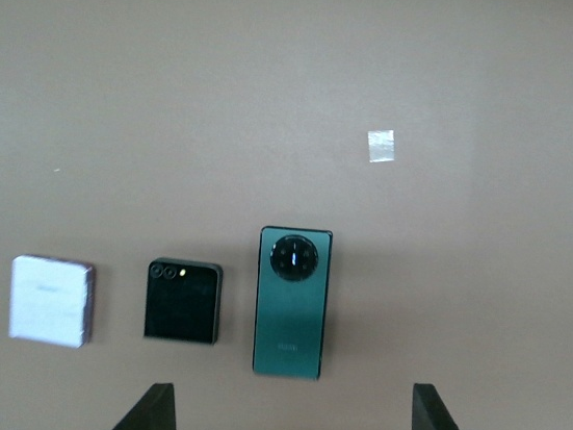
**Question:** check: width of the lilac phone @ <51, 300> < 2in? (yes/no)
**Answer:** No.

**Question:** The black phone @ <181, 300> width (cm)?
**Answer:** About 7.5cm.

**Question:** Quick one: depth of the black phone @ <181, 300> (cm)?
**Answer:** About 40.9cm.

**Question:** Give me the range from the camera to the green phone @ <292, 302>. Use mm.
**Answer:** About 399mm.

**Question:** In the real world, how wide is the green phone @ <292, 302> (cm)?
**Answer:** About 6.7cm.

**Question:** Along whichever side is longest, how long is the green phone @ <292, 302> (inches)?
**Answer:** About 6.0in.

